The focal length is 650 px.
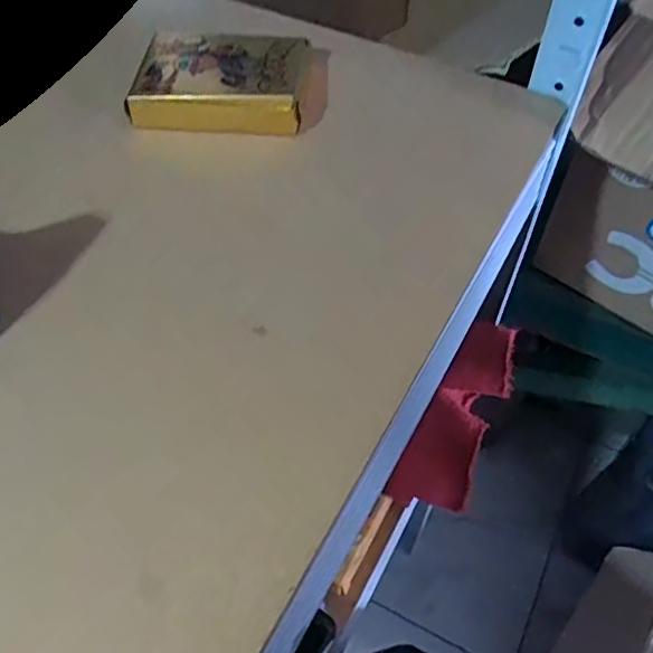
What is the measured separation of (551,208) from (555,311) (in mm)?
126

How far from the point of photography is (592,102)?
39.4cm

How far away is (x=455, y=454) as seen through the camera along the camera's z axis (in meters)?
0.460

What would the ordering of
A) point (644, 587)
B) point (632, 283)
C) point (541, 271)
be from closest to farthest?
point (632, 283), point (541, 271), point (644, 587)

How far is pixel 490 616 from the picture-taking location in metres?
0.891

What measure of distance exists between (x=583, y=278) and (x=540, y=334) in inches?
4.04

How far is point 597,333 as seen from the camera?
0.611 meters

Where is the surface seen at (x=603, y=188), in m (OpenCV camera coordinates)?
(0.210, -0.105, 0.496)

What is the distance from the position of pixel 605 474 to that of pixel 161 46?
32.55 inches

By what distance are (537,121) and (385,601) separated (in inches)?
29.16

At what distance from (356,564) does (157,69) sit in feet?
1.077

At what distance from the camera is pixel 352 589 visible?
431 millimetres

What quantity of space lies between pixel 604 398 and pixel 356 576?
15.81 inches

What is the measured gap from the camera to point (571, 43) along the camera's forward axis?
0.351 meters

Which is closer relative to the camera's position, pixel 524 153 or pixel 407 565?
pixel 524 153

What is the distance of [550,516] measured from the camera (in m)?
1.012

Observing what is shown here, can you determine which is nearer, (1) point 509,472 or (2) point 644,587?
(2) point 644,587

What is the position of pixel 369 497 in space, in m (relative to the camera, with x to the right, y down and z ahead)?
(0.020, 0.077, 0.296)

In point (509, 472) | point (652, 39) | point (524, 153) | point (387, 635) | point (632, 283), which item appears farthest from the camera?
point (509, 472)

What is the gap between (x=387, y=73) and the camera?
403 millimetres

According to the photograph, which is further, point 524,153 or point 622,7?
point 622,7

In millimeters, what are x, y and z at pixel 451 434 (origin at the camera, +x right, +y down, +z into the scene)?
(88, 76, 461)

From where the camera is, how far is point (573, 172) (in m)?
0.496
